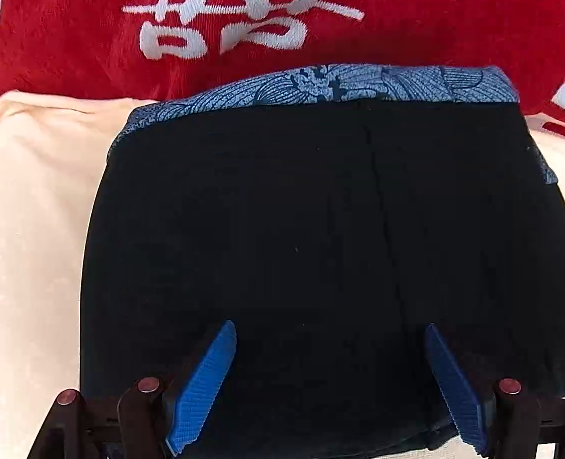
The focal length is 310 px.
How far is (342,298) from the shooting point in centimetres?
11.2

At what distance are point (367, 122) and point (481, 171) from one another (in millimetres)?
62

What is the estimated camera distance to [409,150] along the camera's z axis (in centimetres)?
13.6

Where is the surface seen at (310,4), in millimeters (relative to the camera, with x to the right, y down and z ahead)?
(12, -143, 160)

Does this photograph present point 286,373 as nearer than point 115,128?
Yes

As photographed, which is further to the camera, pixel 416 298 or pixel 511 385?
pixel 416 298

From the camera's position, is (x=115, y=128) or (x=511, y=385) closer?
(x=511, y=385)

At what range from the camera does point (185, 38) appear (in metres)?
0.187

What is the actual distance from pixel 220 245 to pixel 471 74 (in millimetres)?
183

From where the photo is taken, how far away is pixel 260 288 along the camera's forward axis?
0.117 meters

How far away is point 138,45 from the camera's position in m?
0.195

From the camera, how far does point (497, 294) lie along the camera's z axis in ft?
0.334

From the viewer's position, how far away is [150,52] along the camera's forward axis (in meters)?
0.199

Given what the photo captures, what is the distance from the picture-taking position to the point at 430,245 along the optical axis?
0.374ft

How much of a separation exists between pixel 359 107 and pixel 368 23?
75 mm

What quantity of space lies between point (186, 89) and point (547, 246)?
26.4cm

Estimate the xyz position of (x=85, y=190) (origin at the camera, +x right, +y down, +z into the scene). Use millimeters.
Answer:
(-161, -32, 212)

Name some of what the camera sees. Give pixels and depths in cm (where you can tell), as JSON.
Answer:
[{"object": "cream towel", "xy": [1, 250]}, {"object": "folded pants", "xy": [327, 250], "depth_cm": 12.0}]
